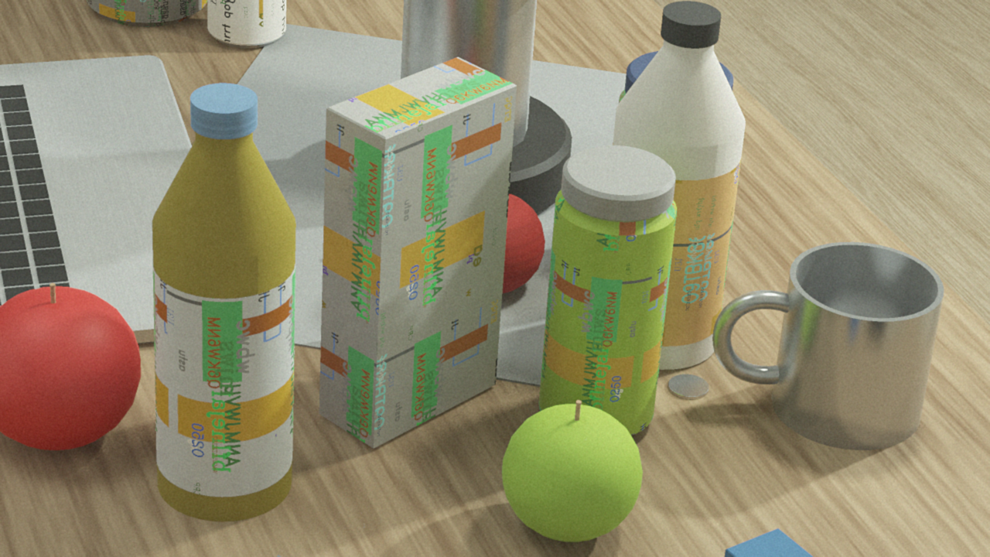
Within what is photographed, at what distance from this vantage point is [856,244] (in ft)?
4.023

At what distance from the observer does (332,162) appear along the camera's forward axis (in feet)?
3.663

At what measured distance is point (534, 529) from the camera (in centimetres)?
110.5

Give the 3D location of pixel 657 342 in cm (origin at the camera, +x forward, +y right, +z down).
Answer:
(116.9, 8.2, 3.2)

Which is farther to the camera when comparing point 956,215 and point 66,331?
point 956,215

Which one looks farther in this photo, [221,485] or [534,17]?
[534,17]

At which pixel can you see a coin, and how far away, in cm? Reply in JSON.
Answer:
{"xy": [688, 386], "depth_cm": 123.9}

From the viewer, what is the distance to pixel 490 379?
4.017 ft

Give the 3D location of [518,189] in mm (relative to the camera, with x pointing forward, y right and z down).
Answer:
(1366, 14, -53)

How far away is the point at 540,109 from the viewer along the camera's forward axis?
1.435m

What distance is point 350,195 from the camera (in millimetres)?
1115

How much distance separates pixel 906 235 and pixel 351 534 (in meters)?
1.896

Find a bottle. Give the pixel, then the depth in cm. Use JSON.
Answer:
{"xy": [223, 320], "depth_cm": 105.8}

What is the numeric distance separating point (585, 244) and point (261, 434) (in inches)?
7.16

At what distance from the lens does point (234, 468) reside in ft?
3.614

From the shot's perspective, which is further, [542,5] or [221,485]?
[542,5]

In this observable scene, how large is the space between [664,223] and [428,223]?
4.54 inches

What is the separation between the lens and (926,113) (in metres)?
3.210

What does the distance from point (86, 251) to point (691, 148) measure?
1.162ft
